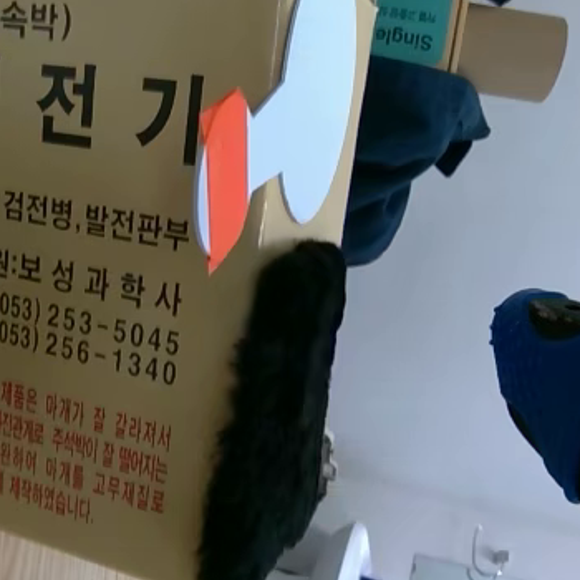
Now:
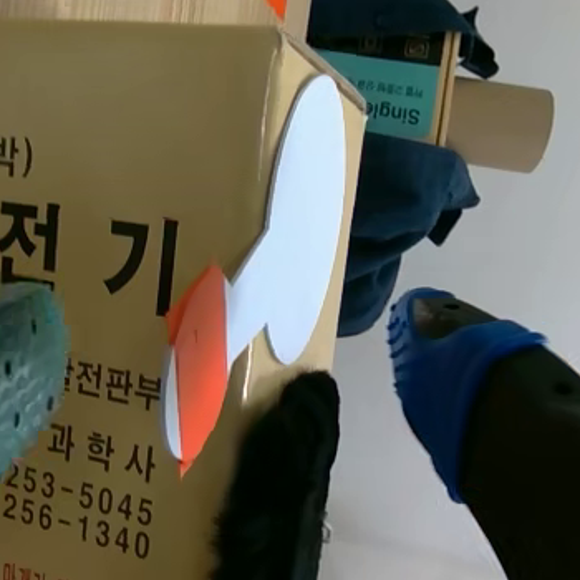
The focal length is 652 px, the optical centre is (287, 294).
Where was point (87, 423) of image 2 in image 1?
[120, 265]
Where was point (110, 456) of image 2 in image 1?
[141, 294]
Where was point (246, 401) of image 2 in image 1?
[262, 242]
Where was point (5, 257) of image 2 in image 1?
[46, 116]
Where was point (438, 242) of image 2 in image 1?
[446, 173]
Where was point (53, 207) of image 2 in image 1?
[90, 68]
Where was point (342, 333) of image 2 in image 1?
[350, 261]
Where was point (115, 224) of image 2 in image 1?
[146, 81]
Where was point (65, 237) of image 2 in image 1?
[100, 96]
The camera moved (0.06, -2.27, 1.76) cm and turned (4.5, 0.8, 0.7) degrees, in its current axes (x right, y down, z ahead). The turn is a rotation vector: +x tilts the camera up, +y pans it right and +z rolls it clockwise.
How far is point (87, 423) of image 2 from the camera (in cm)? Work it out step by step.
Same point in image 1: (120, 265)
Lens distortion: small
Corrected for the turn = (120, 265) rotated by (-4.5, -0.8, -0.7) degrees = (110, 318)
Parallax in y = 318 - 423 = -105 px
Pixels from centre = 318 - 294 = 24 px
Depth = (focal length * move down - pixels from centre * move ahead) / parallax = (652 * (-2.27) - 24 * 1.76) / (-105) = (-1480.04 - 42.24) / (-105) = -1522.28 / (-105) = 14.5 cm
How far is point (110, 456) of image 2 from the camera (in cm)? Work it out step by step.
Same point in image 1: (141, 294)
Lens distortion: small
Corrected for the turn = (141, 294) rotated by (-4.5, -0.8, -0.7) degrees = (131, 347)
Parallax in y = 347 - 456 = -109 px
Pixels from centre = 347 - 294 = 53 px
Depth = (focal length * move down - pixels from centre * move ahead) / parallax = (652 * (-2.27) - 53 * 1.76) / (-109) = (-1480.04 - 93.28) / (-109) = -1573.32 / (-109) = 14.4 cm
